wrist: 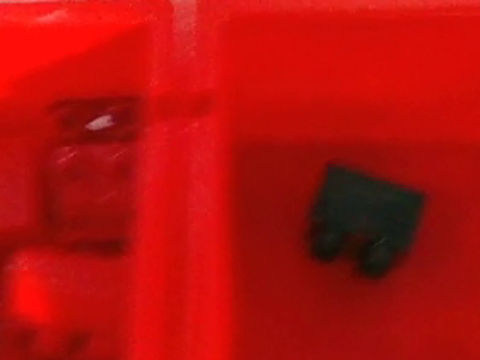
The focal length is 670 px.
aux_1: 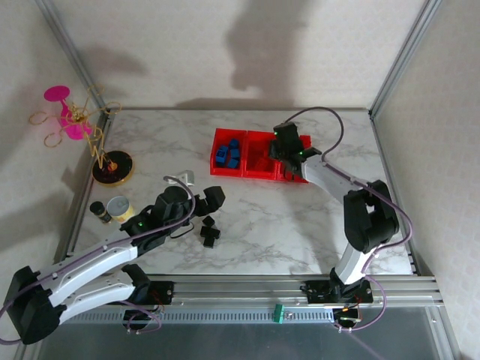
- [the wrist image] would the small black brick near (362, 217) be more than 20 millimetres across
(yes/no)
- yes
